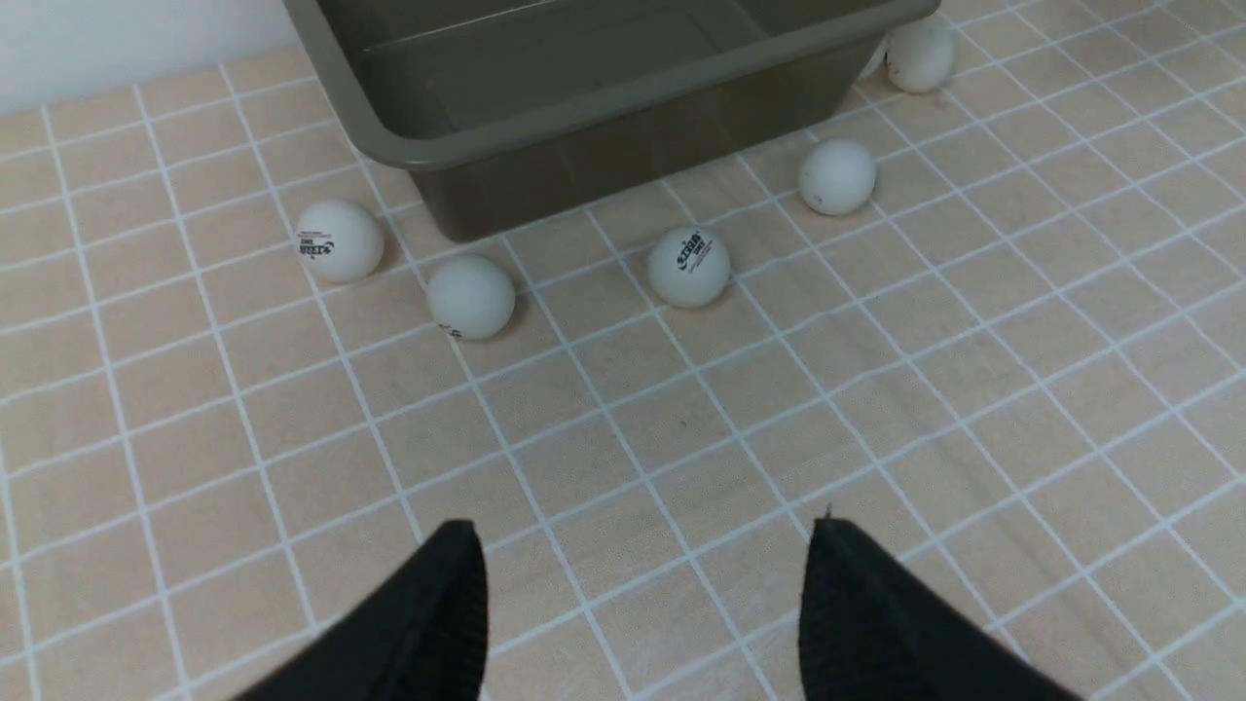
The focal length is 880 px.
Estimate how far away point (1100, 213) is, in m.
0.488
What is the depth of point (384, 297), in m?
0.429
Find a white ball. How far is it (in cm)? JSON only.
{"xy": [469, 283], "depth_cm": 39.1}
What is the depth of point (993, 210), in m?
0.485
